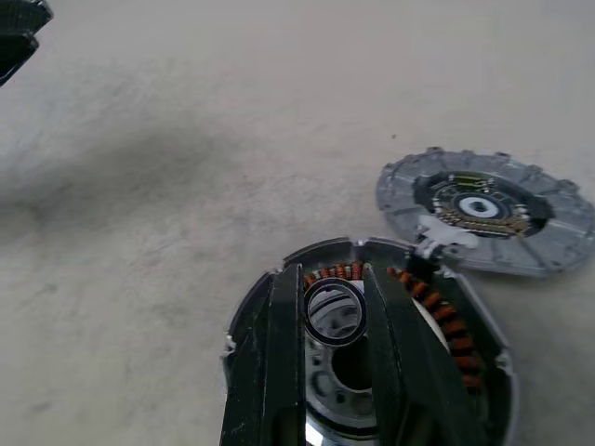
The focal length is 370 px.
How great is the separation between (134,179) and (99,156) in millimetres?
39

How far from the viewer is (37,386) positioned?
0.137 m

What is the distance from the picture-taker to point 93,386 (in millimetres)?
134

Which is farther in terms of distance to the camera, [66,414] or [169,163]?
[169,163]

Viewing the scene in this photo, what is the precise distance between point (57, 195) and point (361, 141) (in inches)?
7.03

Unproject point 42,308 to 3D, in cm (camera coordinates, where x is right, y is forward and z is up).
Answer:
(-11.1, 16.1, -3.8)

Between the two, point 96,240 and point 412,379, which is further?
point 96,240

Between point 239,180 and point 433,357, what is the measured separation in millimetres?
154

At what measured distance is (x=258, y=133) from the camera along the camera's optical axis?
229mm

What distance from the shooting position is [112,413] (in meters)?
0.127

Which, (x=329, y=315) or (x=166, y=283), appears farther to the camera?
(x=166, y=283)

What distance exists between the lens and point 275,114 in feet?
0.788

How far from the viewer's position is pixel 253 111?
247mm

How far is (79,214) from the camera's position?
19.9cm

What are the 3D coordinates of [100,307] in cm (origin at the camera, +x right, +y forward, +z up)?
(-8.3, 15.7, -3.6)

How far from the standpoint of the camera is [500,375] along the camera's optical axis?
105 millimetres

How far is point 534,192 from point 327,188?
0.305 ft

